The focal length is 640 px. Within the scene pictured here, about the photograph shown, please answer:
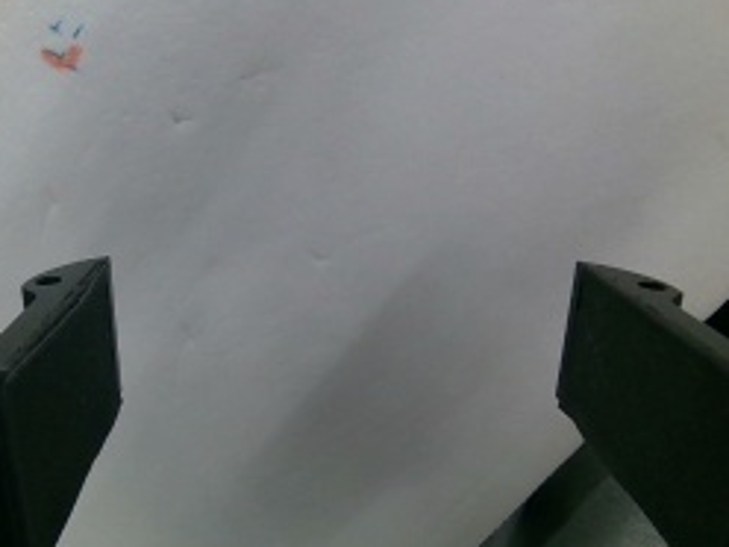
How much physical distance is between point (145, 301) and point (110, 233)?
18 mm

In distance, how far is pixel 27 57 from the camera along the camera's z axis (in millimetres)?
131

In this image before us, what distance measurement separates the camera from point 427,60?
133mm

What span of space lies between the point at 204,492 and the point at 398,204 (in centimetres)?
8.4

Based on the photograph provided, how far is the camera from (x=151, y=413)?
14.9 cm

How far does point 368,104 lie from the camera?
0.13 m

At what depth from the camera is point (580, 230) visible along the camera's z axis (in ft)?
0.46

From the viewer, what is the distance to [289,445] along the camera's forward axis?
15.1cm

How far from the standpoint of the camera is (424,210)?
13.9 centimetres

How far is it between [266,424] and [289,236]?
45 millimetres

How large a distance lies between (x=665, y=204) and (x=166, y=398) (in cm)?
11.7

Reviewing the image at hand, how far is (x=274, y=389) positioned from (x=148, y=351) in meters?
0.03

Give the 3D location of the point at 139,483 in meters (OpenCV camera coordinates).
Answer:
(-0.056, 0.052, 0.153)

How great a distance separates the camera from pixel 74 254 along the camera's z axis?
5.54 inches

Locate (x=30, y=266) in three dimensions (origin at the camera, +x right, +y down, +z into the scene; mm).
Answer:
(-79, -2, 141)

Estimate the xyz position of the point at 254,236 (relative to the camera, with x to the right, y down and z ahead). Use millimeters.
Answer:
(-25, -8, 140)

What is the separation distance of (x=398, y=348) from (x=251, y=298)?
3.5cm

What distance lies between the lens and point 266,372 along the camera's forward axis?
0.481 ft
